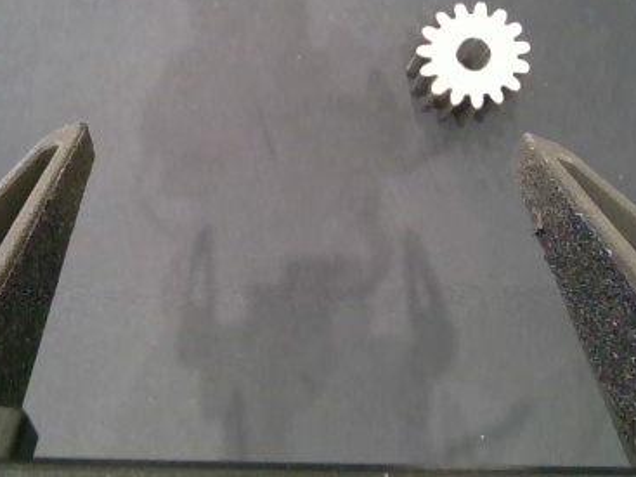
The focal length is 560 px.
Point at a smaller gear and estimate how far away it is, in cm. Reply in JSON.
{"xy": [473, 52], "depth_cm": 27.0}
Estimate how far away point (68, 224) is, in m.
0.109
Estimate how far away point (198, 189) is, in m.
0.292
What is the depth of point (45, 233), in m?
0.097
